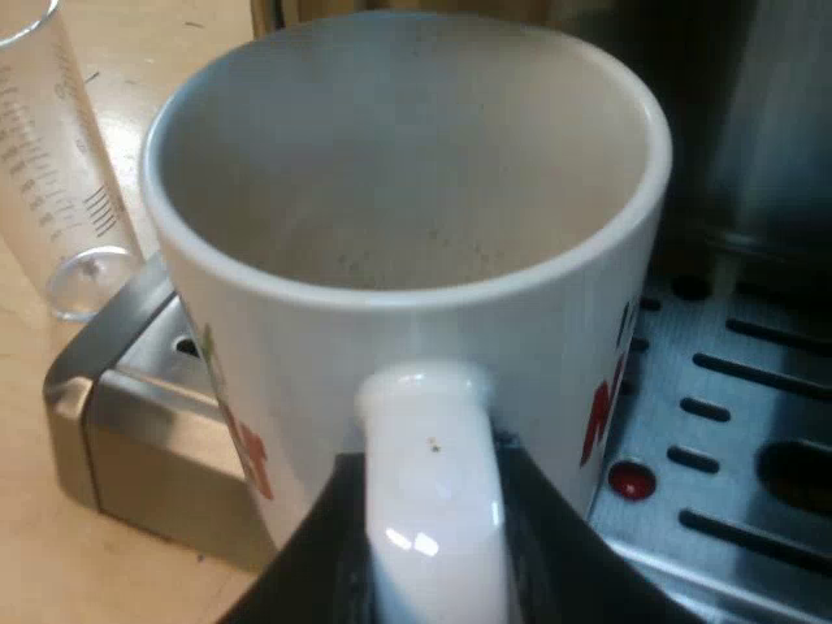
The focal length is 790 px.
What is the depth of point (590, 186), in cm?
14.5
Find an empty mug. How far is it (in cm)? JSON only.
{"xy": [390, 196], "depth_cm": 17.0}
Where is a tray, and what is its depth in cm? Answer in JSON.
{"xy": [729, 429], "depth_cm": 19.7}
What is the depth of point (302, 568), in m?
0.076
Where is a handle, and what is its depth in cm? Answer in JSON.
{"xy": [434, 493], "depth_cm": 8.8}
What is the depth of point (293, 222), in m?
0.161
